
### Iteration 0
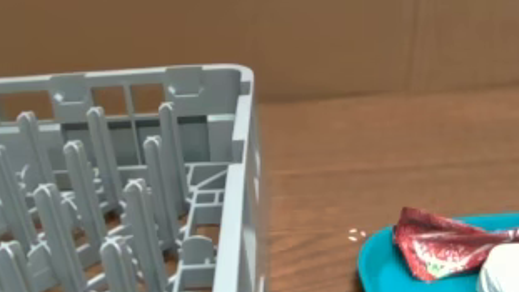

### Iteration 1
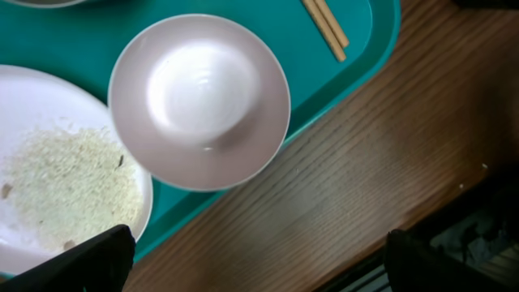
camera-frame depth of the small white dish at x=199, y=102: 21.8 centimeters
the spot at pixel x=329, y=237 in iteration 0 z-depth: 39.8 centimeters
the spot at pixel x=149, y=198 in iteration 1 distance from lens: 22.7 centimeters
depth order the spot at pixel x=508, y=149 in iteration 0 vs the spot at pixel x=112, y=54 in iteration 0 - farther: the spot at pixel x=112, y=54 in iteration 0
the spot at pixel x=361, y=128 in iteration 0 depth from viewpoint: 55.0 centimeters
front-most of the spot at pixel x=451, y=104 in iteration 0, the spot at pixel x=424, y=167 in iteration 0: the spot at pixel x=424, y=167 in iteration 0
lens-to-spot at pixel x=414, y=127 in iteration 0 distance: 54.5 centimeters
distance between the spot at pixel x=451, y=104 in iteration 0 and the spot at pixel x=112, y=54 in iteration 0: 36.9 centimeters
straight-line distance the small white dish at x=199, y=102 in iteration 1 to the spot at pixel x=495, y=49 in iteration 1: 26.7 centimeters
